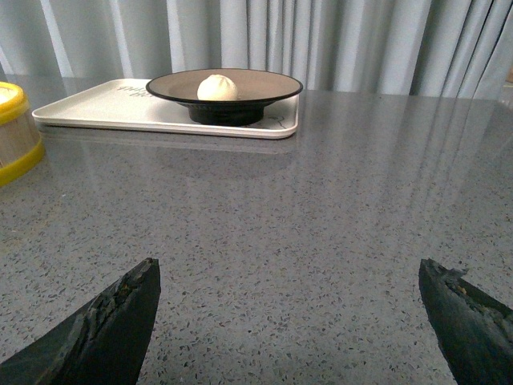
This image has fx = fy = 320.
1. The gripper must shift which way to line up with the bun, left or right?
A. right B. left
B.
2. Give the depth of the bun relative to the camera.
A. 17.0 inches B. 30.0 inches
A.
